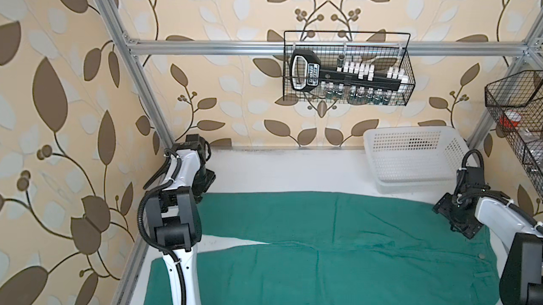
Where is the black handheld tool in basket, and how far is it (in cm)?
(307, 71), 86.1 cm
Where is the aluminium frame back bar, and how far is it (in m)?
(267, 48), 0.919 m
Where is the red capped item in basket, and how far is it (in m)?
(509, 119), 0.826 m
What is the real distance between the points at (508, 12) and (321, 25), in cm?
51.7
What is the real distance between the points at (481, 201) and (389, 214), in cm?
38.4
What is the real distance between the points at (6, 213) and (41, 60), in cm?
32.6
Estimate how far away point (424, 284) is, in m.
0.893
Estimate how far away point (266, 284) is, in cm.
89.1
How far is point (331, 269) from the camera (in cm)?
92.5
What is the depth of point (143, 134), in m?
1.077
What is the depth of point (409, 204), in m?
1.055
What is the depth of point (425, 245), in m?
0.955
